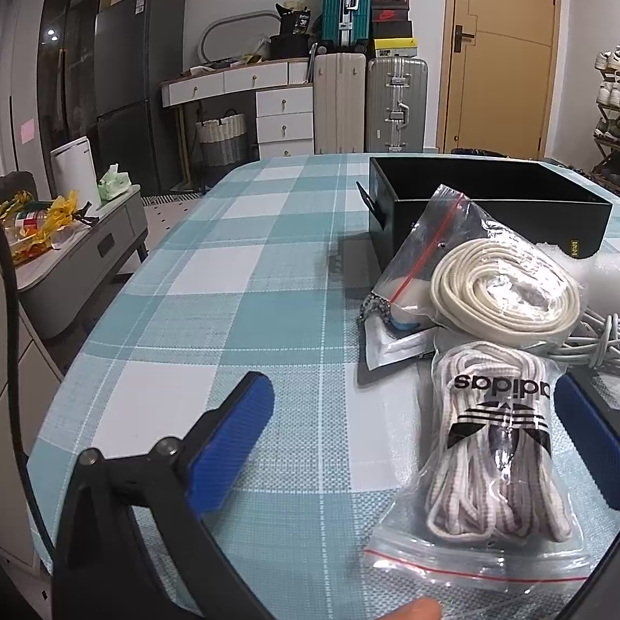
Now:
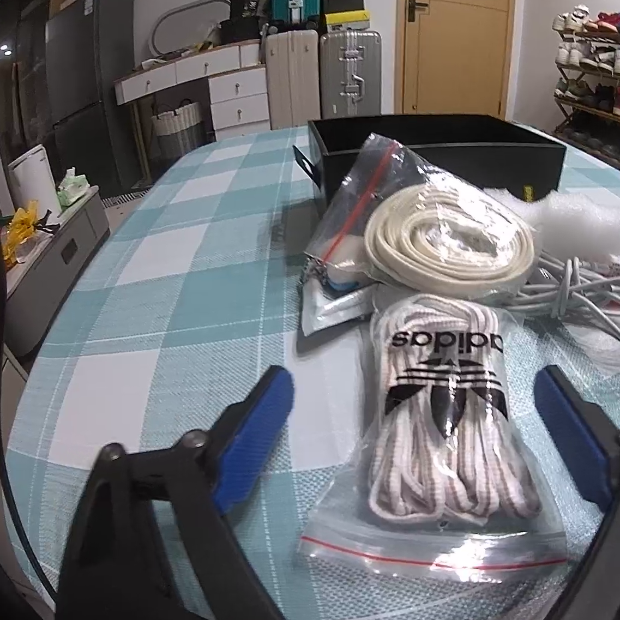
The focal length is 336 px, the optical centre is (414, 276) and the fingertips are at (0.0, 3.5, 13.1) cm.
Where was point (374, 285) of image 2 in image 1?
[435, 328]
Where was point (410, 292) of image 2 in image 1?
[469, 338]
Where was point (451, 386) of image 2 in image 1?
[508, 427]
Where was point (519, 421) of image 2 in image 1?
[558, 458]
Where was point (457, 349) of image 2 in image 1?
[511, 394]
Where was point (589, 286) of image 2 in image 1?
out of view
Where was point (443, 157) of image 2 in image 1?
[503, 212]
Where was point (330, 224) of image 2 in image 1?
[397, 267]
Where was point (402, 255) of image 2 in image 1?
[466, 304]
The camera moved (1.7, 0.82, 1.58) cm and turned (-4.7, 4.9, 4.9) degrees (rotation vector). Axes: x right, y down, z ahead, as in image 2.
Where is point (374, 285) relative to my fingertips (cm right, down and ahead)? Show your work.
In image 1: (435, 328)
Lens distortion: small
Without the rotation = (435, 328) rotated by (4.7, -4.9, -4.9) degrees = (409, 299)
Shift in x = 409 - 374 = 35 px
Pixels from centre = 409 - 414 = -5 px
Depth = (focal length * move right - pixels from centre * move ahead) / shift = (336 * 1.7 - (-5) * 1.58) / 35 = (571.2 - (-7.9)) / 35 = 579.1 / 35 = 16.5 cm
Right of the camera = (x - centre x) * depth / focal length = (374 - 414) * 16.5 / 336 = -2.0 cm
Down from the camera = (y - centre y) * depth / focal length = (285 - 276) * 16.5 / 336 = 0.4 cm
From the fingertips = (right, down, depth) - fingertips = (-2.0, 0.4, 16.5) - (0.0, 3.5, 13.1) = (-2.0, -3.1, 3.4) cm
Between the fingers? no
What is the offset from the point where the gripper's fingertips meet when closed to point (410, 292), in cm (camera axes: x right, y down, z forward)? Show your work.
In image 1: (469, 338)
Lens distortion: small
Without the rotation = (469, 338) rotated by (4.7, -4.9, -4.9) degrees = (443, 306)
Shift in x = 443 - 410 = 33 px
Pixels from centre = 443 - 414 = 29 px
Depth = (focal length * move right - pixels from centre * move ahead) / shift = (336 * 1.7 - 29 * 1.58) / 33 = (571.2 - 45.82) / 33 = 525.38 / 33 = 15.9 cm
Right of the camera = (x - centre x) * depth / focal length = (410 - 414) * 15.9 / 336 = -0.2 cm
Down from the camera = (y - centre y) * depth / focal length = (292 - 276) * 15.9 / 336 = 0.8 cm
From the fingertips = (right, down, depth) - fingertips = (-0.2, 0.8, 15.9) - (0.0, 3.5, 13.1) = (-0.2, -2.7, 2.8) cm
Between the fingers? no
